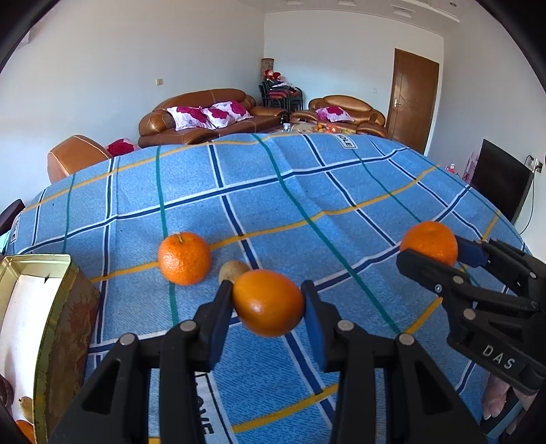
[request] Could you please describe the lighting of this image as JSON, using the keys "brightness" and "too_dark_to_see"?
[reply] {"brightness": "bright", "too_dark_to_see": false}
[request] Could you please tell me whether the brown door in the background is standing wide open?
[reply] No, the brown door appears to be closed.
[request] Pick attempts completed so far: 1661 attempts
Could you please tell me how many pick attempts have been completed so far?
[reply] 1661 attempts
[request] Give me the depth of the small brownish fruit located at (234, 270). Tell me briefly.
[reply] It's 15.6 centimeters away.
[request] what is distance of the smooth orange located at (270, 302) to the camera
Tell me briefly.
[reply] 9.4 centimeters from the camera.
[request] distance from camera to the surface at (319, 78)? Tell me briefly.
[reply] 303.8 centimeters or so.
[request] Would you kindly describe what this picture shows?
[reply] Black robot grippers are working with round orange fruits over a table covered in a blue plaid cloth, with brown sofas and a door in the room behind.
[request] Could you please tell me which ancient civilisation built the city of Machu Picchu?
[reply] Machu Picchu was built by the Inca.
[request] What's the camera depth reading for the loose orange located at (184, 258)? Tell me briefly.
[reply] 15.2 centimeters or so.
